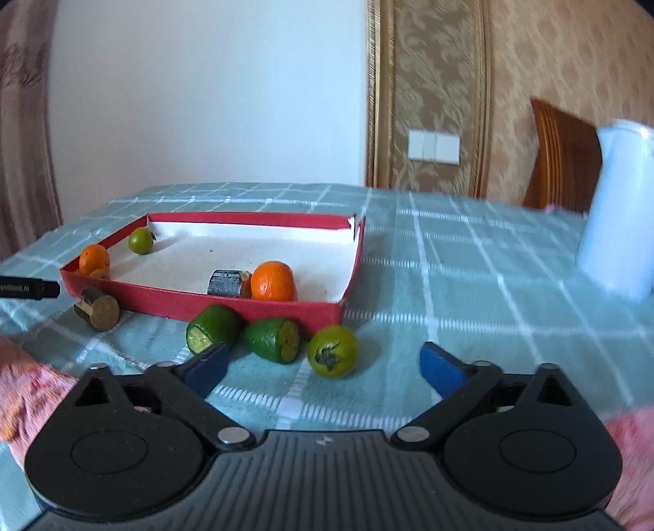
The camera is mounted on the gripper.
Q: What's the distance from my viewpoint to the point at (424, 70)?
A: Around 72.4 centimetres.
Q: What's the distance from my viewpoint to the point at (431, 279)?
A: Around 30.4 centimetres.
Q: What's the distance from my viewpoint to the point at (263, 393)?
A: Around 17.4 centimetres.
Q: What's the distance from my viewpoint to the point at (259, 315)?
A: Around 21.2 centimetres.
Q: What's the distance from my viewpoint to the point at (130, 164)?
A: Around 86.0 centimetres.
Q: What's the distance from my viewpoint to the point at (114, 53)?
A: Around 66.5 centimetres.
